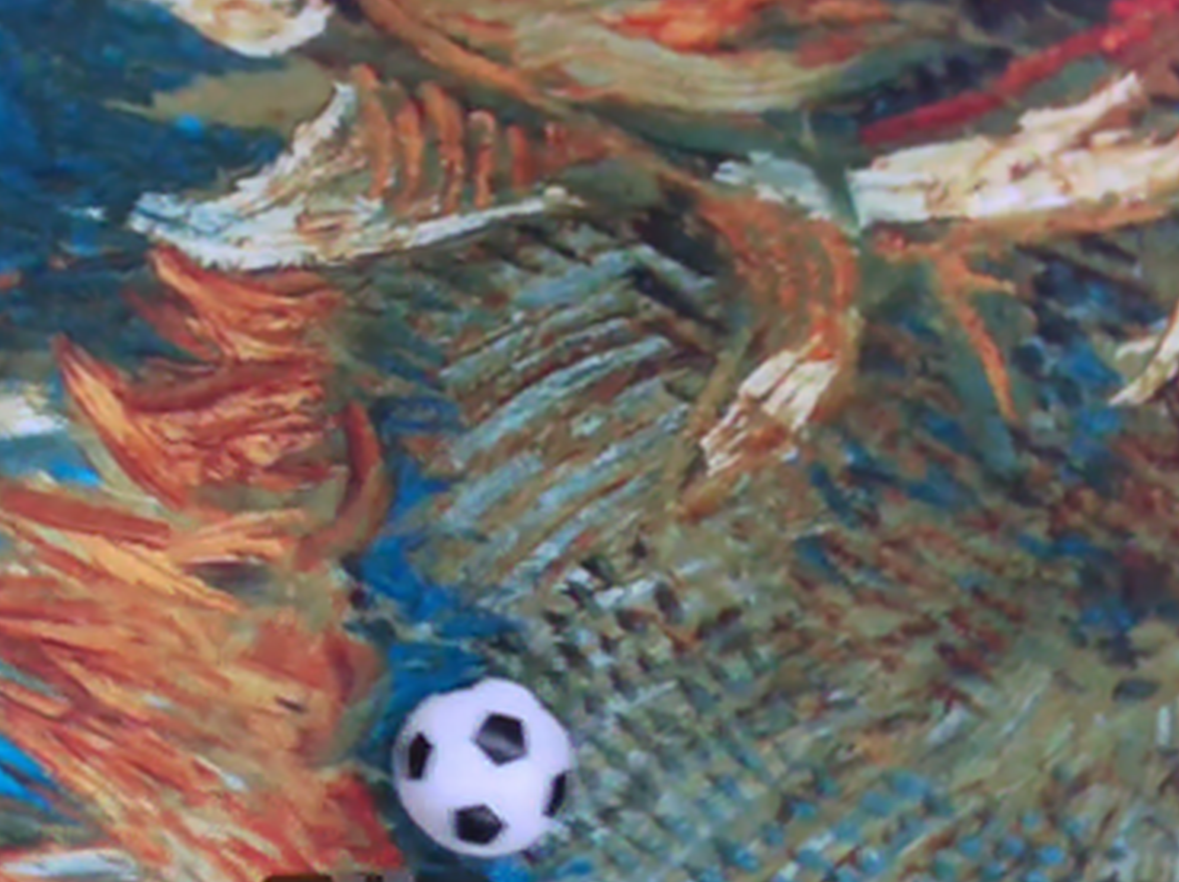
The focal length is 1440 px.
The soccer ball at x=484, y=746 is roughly 3.3 cm across.
